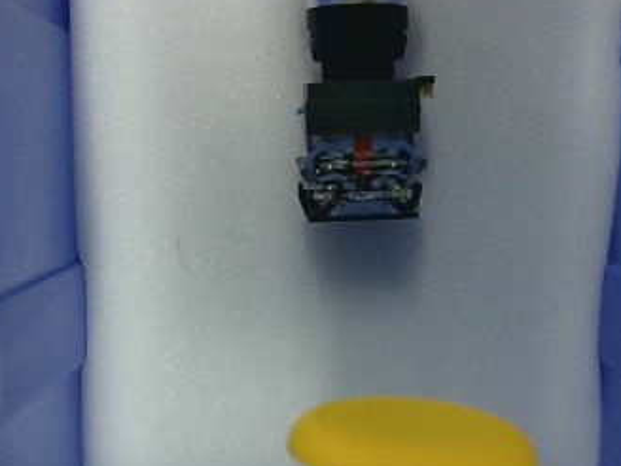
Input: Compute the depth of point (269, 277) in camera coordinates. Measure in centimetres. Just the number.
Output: 28.7
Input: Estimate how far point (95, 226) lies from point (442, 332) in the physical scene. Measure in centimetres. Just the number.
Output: 11.9
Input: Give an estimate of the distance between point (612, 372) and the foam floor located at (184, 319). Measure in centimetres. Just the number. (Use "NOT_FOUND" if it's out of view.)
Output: 14.1
